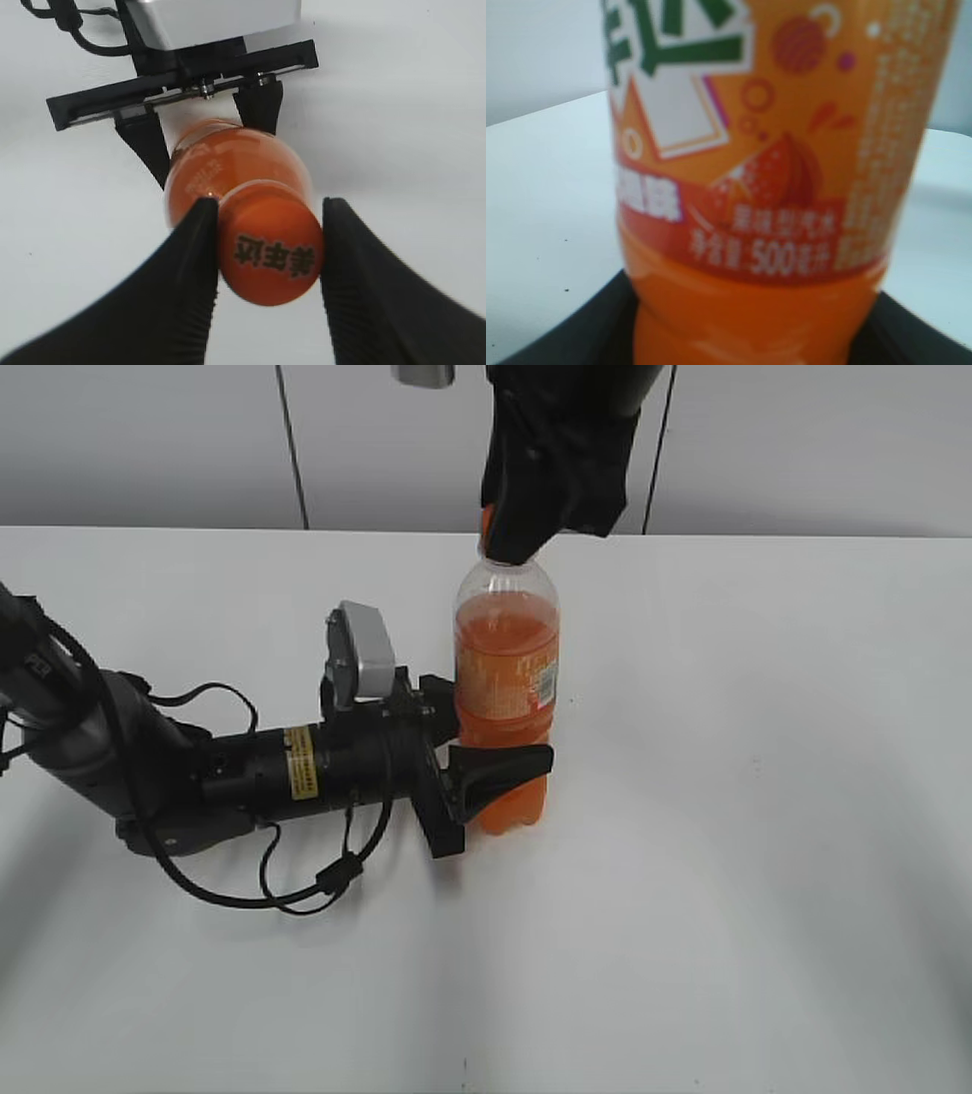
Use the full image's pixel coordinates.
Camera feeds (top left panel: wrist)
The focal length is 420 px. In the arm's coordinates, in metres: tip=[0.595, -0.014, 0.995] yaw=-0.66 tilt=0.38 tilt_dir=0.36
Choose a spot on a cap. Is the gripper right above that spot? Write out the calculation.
Cap: at (269, 252)
Spot straight below the gripper: (271, 231)
Gap right in the image ≈ -0.004 m
Gap up in the image ≈ -0.001 m
Image right, in the arm's axes = (cos(yaw), sin(yaw)) = (cos(-0.66), sin(-0.66)) = (0.790, -0.613)
Image up, in the arm's axes = (-sin(yaw), cos(yaw)) = (0.613, 0.790)
Move = gap right × image right + gap up × image up = -0.004 × (0.790, -0.613) + (-0.001) × (0.613, 0.790) = (-0.004, 0.002) m
Goal = tip + move = (0.595, -0.014) + (-0.004, 0.002) = (0.591, -0.012) m
Length of the move = √((-0.004)² + 0.002²) = 0.004 m
Lined up (within 0.02 m)? 0.004 < 0.02, so yes
